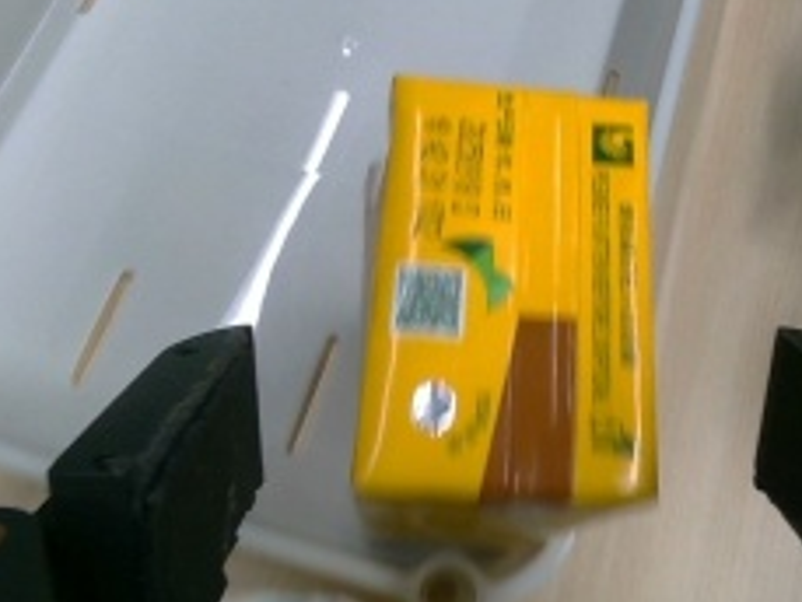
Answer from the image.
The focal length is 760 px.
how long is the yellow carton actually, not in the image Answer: 64 mm
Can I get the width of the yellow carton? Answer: 39 mm
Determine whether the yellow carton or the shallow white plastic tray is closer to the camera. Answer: the yellow carton
